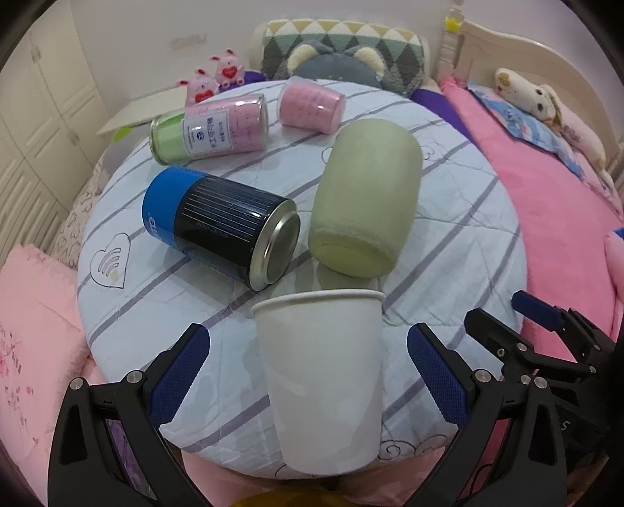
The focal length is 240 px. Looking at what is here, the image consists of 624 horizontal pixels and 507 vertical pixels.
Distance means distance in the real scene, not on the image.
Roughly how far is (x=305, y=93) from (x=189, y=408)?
1.029 ft

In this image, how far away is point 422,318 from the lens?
0.153 m

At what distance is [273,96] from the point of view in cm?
32.8

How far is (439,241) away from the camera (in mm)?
184

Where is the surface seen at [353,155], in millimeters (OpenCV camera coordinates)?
(31, -66, 147)

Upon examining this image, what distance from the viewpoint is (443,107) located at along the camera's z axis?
609 millimetres

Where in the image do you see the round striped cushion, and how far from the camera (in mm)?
(449,234), 187 mm

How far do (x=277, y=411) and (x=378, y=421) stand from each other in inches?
2.04

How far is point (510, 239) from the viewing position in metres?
0.184

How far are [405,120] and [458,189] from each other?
0.140m

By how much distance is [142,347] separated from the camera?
14.5 cm

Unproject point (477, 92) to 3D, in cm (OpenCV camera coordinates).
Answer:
(75.0, -72.2, 66.9)

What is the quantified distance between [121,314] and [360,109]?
38.2 centimetres

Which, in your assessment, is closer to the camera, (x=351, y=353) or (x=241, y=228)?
(x=351, y=353)

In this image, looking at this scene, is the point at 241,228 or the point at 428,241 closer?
the point at 241,228

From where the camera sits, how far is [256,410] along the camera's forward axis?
12.9 centimetres

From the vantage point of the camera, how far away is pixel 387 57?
0.653m
